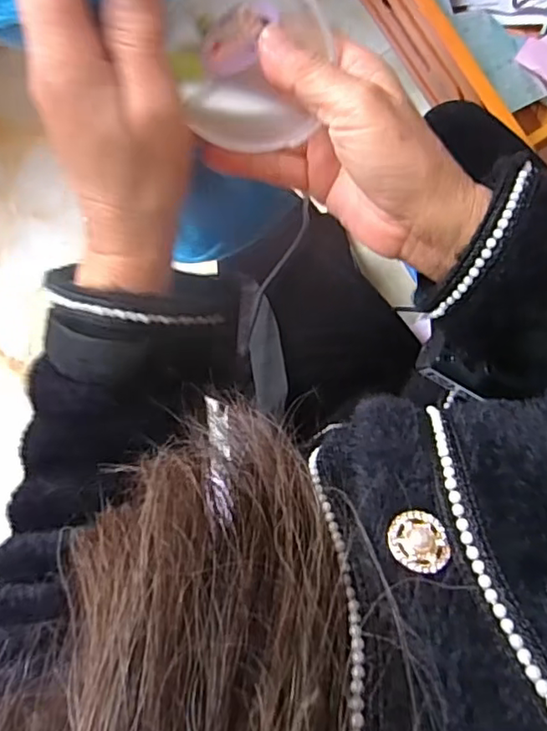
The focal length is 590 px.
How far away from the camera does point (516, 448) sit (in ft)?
0.682

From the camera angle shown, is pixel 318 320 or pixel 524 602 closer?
pixel 524 602

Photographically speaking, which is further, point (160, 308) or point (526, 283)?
point (160, 308)

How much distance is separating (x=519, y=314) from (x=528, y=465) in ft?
0.239

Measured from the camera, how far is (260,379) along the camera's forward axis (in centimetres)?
48.2

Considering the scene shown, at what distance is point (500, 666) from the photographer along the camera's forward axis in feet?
0.545

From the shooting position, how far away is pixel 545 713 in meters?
0.155

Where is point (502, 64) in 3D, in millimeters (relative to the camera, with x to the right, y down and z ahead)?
(276, -364, 663)

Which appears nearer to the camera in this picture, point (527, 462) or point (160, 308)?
point (527, 462)

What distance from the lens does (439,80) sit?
644mm

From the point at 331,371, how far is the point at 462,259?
239 millimetres

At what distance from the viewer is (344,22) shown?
1.075m

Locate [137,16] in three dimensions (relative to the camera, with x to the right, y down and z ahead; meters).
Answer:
(-0.053, -0.136, 0.224)

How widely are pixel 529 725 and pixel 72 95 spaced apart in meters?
0.251

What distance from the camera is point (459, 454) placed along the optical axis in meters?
0.216

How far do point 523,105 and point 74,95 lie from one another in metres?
0.621

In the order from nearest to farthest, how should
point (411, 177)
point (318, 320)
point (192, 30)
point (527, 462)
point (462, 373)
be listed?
point (527, 462) < point (411, 177) < point (192, 30) < point (462, 373) < point (318, 320)

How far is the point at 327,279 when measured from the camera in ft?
1.802

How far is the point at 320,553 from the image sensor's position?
0.215m

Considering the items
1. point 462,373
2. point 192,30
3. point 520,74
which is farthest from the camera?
point 520,74

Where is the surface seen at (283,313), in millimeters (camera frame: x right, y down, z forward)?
(10, -48, 538)

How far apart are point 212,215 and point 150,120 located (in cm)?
11.9

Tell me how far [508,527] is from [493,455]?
0.026 metres
